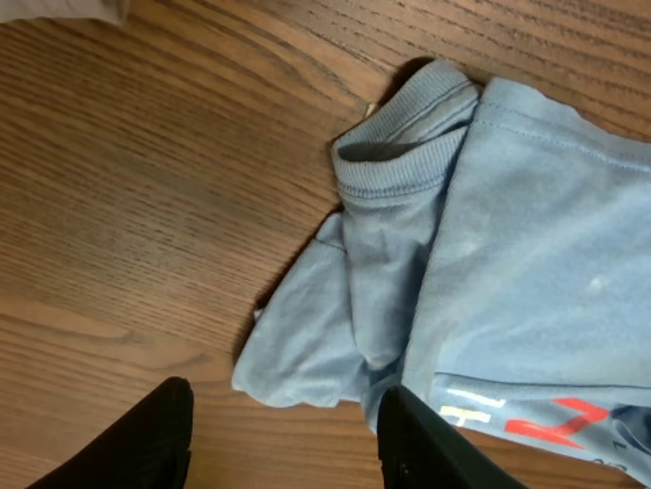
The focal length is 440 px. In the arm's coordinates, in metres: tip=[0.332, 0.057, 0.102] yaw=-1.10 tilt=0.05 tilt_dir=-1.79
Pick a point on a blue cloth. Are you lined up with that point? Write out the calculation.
Blue cloth: pixel (502, 285)
Going straight down, the gripper lands at: (277, 202)
Gap right in the image ≈ 0.101 m
Gap up in the image ≈ -0.032 m
Image right, in the arm's axes = (cos(yaw), sin(yaw)) = (cos(-1.10), sin(-1.10)) = (0.454, -0.891)
Image up, in the arm's axes = (-sin(yaw), cos(yaw)) = (0.891, 0.454)
Move = gap right * image right + gap up * image up = 0.101 * (0.454, -0.891) + (-0.032) * (0.891, 0.454) = (0.017, -0.105) m
New position = tip + move = (0.332, 0.057) + (0.017, -0.105) = (0.349, -0.048) m
Distance to move = sqrt(0.017^2 + (-0.105)^2) = 0.106 m
Lined up (within 0.02 m)? 0.106 >= 0.02, so no
